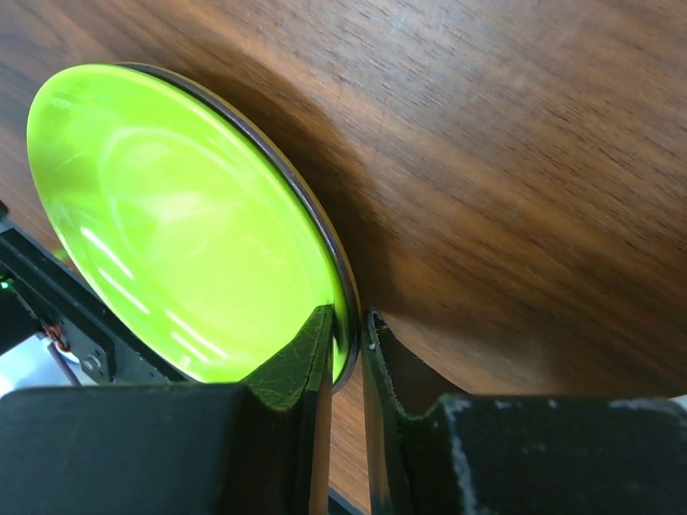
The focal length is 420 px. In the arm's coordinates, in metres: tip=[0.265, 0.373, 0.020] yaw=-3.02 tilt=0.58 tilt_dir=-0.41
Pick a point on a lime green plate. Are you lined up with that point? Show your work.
Lime green plate: at (184, 226)
Spot straight below the gripper: (363, 297)
Offset right in the image ≈ -0.080 m
Offset up in the image ≈ 0.012 m
Image right, in the arm's axes = (cos(yaw), sin(yaw)) = (cos(-3.02), sin(-3.02)) = (-0.993, -0.121)
Image up, in the arm's axes = (-sin(yaw), cos(yaw)) = (0.121, -0.993)
Move = offset right * image right + offset up * image up = -0.080 * (-0.993, -0.121) + 0.012 * (0.121, -0.993) = (0.081, -0.002) m
Goal = tip + move = (0.265, 0.373) + (0.081, -0.002) = (0.346, 0.371) m
Length of the move = sqrt(0.081^2 + (-0.002)^2) = 0.081 m
Lined up (within 0.02 m)? 0.081 >= 0.02, so no
